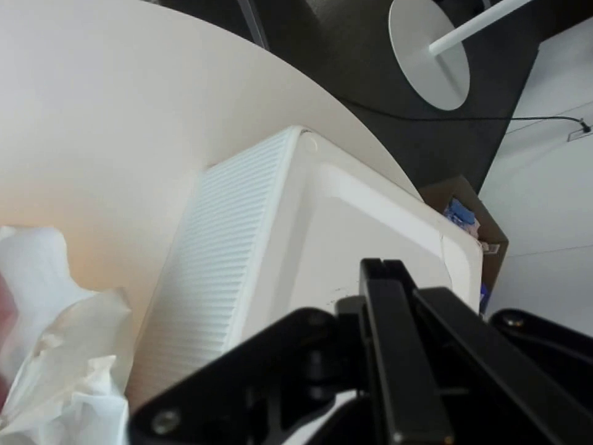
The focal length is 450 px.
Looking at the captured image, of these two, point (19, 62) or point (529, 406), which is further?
point (19, 62)

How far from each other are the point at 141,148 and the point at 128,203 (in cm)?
5.5

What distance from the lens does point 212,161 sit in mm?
480

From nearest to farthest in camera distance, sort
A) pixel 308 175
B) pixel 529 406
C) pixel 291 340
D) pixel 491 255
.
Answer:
pixel 529 406 < pixel 291 340 < pixel 308 175 < pixel 491 255

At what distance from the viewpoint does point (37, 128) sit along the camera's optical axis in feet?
1.248

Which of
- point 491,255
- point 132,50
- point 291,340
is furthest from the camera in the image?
point 491,255

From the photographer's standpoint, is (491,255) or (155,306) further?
(491,255)

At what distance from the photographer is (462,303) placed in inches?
5.16

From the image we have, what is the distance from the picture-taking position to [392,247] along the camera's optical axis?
398 mm

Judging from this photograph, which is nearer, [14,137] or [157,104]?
[14,137]

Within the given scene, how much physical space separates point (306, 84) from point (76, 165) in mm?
302

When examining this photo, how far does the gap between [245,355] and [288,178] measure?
252 millimetres

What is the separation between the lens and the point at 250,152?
415mm

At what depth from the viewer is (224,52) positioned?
0.504 meters

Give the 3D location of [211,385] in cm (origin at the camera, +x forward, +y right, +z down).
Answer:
(9.1, -1.7, 3.3)

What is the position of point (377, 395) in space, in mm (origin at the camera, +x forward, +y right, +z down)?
(91, 16, 35)

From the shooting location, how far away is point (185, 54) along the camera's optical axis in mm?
475

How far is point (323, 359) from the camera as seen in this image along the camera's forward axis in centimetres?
11.4

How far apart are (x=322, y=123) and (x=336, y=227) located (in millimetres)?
262

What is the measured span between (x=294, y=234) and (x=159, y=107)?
8.44 inches

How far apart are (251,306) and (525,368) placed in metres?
0.236

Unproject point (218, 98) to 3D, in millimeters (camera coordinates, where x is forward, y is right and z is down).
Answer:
(492, -84, -134)

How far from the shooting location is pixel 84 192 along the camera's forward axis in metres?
0.395
